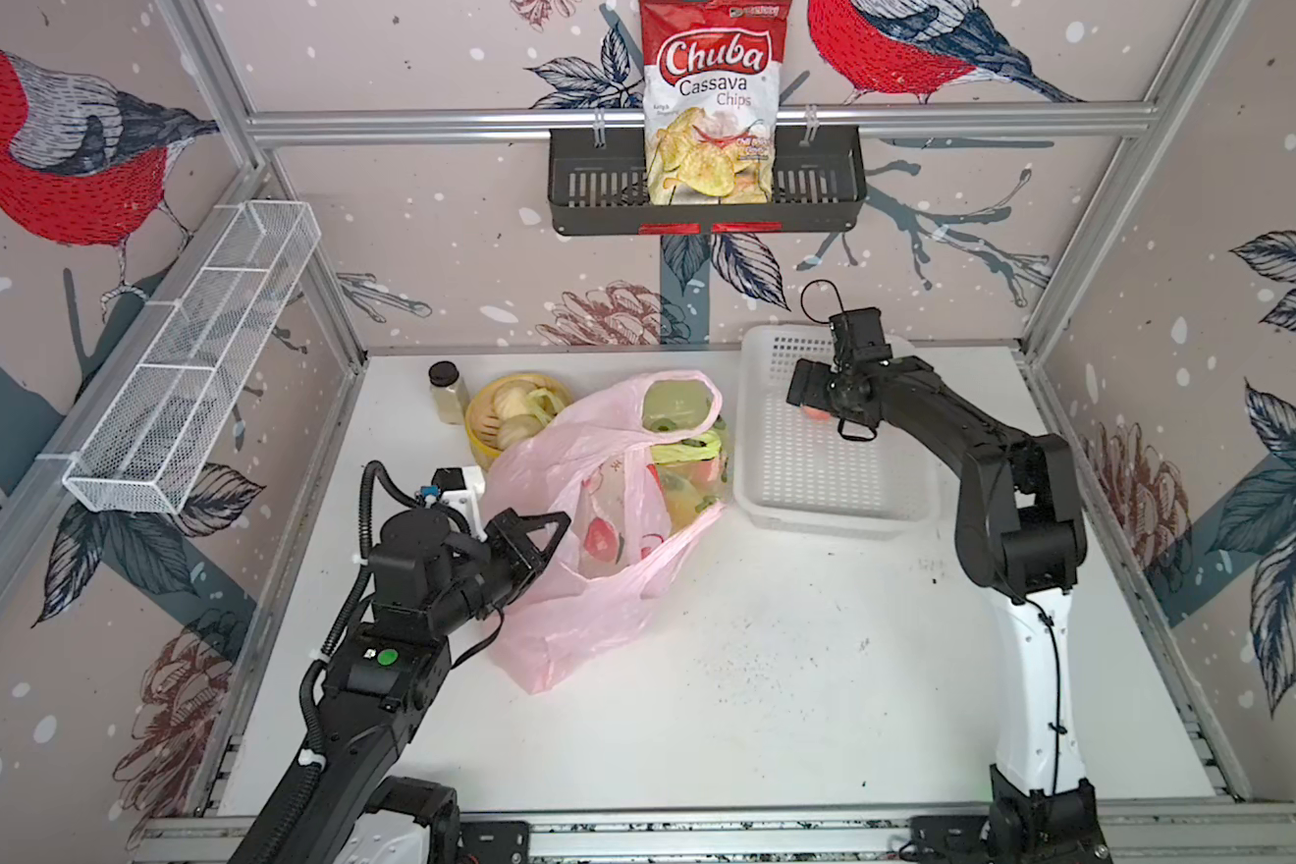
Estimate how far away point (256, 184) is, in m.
0.956
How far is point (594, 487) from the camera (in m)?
0.895
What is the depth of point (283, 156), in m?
1.002
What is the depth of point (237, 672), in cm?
93.1
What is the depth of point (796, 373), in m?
1.013
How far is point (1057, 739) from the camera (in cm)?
64.2
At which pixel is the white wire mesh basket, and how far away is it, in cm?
(189, 352), 80.0 cm
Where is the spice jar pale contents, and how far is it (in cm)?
(446, 381), 106.3 cm
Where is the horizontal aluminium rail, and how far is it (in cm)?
(954, 120), 95.5 cm
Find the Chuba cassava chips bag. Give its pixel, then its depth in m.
(712, 129), 0.870 m
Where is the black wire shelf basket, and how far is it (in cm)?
(598, 179), 95.8 cm
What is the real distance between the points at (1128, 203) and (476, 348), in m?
1.046
